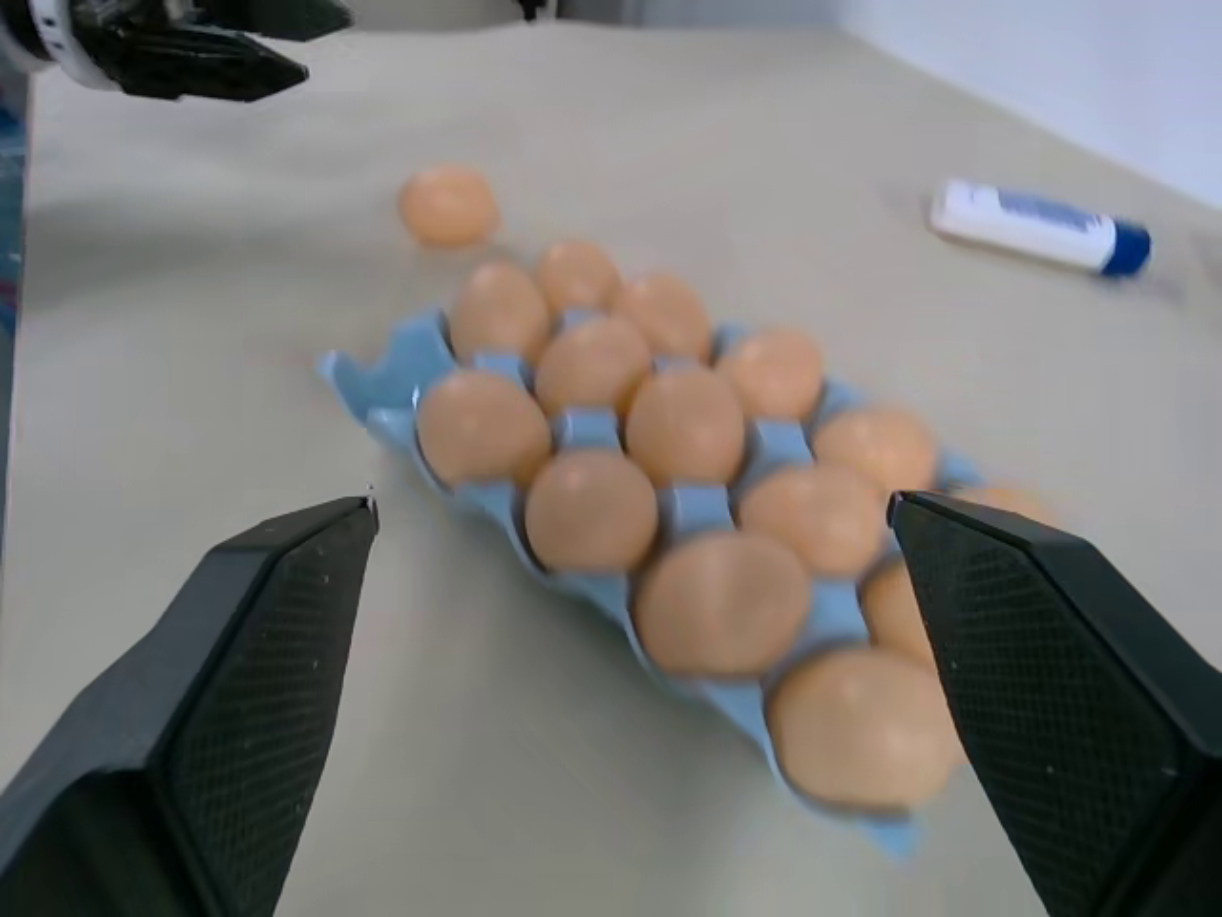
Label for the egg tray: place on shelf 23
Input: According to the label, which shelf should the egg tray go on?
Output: The egg tray should go on shelf 23.
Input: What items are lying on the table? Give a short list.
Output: Brown eggs, a blue egg tray, a white tube with a blue cap
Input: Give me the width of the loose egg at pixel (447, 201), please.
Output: 1.9 in
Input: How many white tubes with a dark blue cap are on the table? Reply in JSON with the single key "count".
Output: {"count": 1}
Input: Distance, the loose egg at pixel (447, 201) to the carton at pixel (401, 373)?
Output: 5.1 in
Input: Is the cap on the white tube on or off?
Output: On
